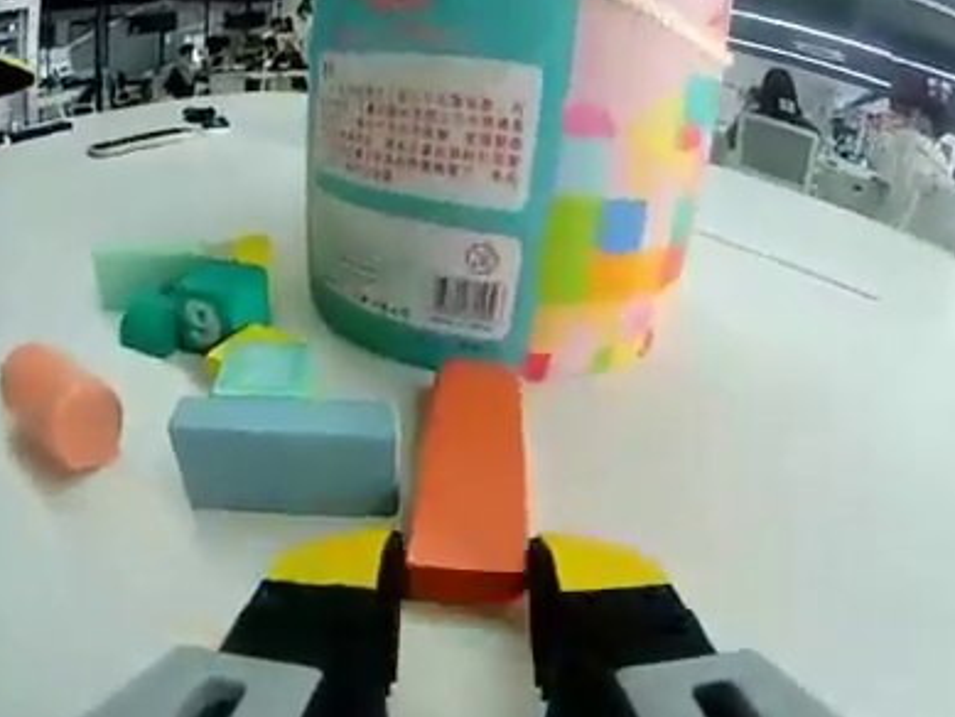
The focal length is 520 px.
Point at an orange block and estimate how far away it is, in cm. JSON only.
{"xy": [472, 504], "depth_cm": 11.9}
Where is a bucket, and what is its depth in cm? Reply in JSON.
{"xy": [521, 13], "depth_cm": 13.9}
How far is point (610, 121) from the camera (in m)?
0.155
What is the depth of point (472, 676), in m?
0.093
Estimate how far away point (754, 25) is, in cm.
473.1
